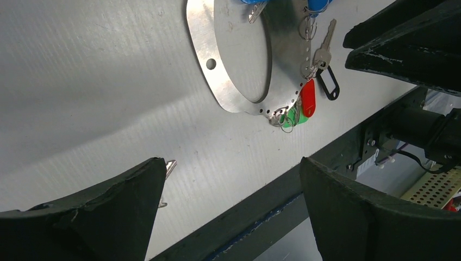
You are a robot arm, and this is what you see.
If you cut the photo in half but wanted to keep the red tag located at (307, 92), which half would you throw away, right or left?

Left.

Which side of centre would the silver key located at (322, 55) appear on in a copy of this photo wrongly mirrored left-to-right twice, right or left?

Right.

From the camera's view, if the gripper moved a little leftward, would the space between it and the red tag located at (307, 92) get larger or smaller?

Larger.

